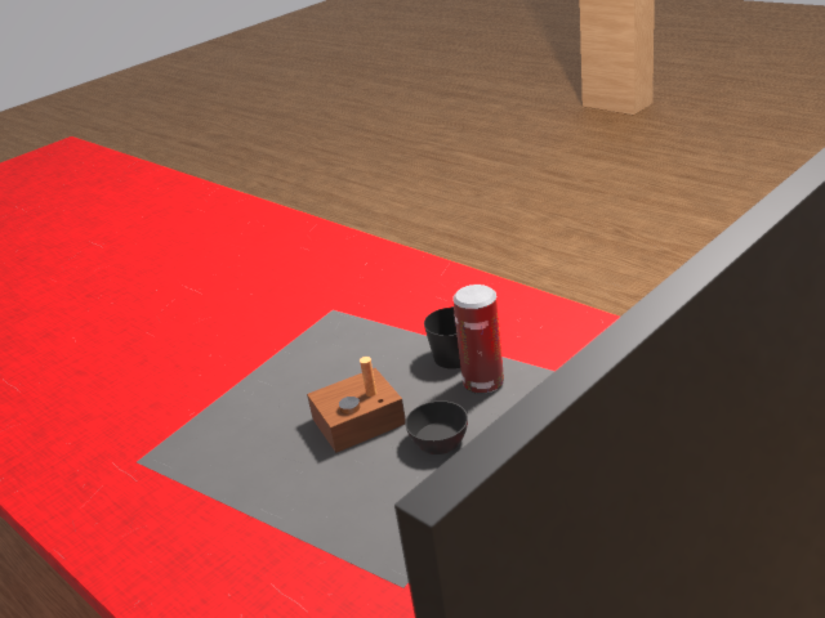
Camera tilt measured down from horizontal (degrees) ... 31
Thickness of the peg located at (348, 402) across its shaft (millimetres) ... 25
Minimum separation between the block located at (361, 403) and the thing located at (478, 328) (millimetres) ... 92
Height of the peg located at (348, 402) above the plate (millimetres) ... 8
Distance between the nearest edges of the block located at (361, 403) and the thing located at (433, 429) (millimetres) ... 18
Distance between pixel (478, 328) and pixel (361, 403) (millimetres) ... 167
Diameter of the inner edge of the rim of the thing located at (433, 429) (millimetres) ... 71
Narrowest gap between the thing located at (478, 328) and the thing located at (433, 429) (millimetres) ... 57
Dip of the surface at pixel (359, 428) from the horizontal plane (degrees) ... 90
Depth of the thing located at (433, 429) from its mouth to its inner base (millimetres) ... 26
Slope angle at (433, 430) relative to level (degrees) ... 1
